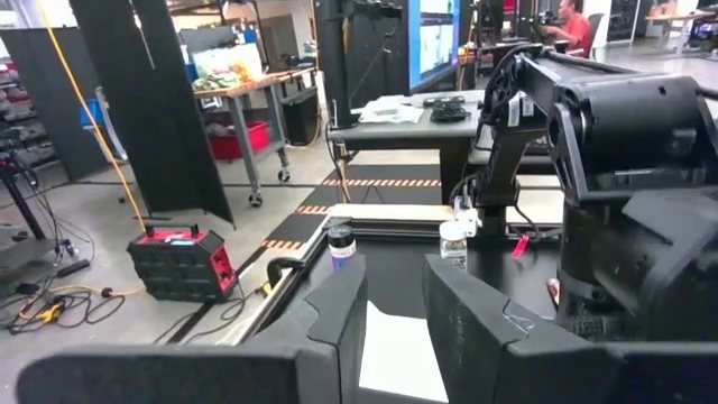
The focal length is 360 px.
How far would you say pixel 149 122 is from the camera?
2883 mm

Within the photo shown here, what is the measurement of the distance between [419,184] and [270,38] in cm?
365.6

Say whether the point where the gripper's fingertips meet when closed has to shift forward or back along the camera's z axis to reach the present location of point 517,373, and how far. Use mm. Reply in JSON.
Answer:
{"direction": "back", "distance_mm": 56}

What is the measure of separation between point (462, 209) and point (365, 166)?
284.6 centimetres

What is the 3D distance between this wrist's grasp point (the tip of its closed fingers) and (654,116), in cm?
19.1

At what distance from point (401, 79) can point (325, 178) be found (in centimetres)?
255.3

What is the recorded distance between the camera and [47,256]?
2.783 m

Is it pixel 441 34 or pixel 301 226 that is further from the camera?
pixel 301 226

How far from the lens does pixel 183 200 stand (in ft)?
10.331

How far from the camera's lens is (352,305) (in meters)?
0.073

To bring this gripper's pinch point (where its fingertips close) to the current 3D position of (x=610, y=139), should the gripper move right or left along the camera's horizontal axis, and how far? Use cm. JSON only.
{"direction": "right", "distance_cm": 13.3}

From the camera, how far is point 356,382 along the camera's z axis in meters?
0.084

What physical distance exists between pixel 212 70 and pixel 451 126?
255.4 centimetres

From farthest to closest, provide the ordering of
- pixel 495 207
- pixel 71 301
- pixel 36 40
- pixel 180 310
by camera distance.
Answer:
pixel 36 40 > pixel 71 301 > pixel 180 310 > pixel 495 207

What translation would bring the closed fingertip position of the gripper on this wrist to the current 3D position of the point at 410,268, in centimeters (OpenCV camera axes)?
(8.3, 10.4, 59.6)

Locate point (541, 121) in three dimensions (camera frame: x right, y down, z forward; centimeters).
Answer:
(22.3, -10.4, 44.9)

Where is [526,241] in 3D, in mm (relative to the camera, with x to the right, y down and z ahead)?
(322, 72, 709)

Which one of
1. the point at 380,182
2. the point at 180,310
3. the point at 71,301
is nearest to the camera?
the point at 180,310

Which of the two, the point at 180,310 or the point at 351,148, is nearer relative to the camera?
the point at 351,148

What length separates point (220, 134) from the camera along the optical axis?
3.154m

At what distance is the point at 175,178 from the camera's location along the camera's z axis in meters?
3.053

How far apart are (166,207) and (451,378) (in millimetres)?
3619

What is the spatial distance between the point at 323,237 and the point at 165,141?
2.618 metres

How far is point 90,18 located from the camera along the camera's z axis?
8.690 feet

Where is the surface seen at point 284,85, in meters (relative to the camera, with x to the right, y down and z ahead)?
(-1.136, -1.742, 5.294)

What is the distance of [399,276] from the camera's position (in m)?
0.689

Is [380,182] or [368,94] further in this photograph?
[380,182]
